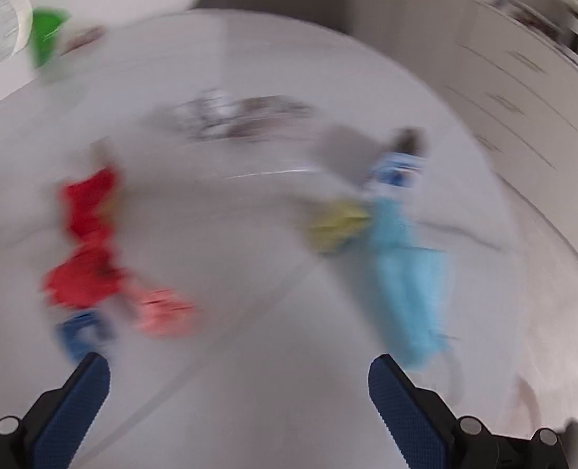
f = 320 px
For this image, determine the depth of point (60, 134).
Point (60, 134) appears at a camera distance of 357 mm.

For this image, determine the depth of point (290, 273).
Point (290, 273) appears at a camera distance of 271 mm.

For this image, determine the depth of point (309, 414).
Point (309, 414) appears at a camera distance of 204 mm.

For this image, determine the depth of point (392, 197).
Point (392, 197) appears at a camera distance of 342 mm.

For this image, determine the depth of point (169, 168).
Point (169, 168) appears at a camera distance of 328 mm.

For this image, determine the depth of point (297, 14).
Point (297, 14) appears at a camera distance of 758 mm.

